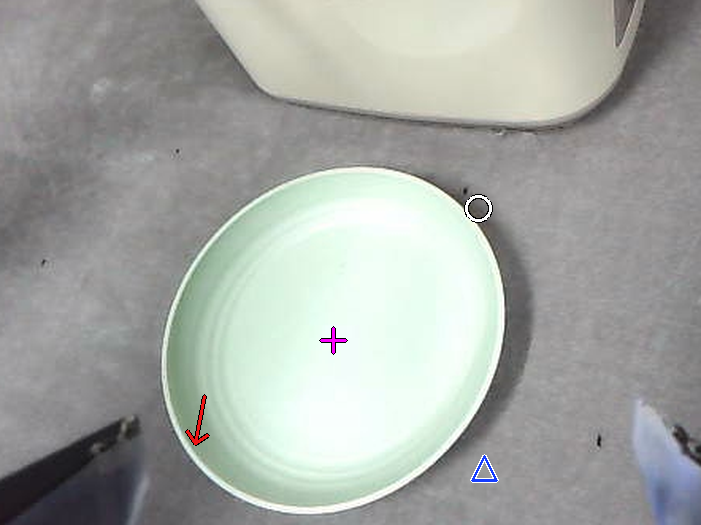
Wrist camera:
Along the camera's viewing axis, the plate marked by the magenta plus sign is 41.0 cm out.
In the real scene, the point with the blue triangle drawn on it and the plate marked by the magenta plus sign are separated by 11.3 cm, point to point.
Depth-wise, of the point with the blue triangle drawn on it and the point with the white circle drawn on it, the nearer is the point with the blue triangle drawn on it.
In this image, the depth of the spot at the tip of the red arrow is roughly 39.0 cm.
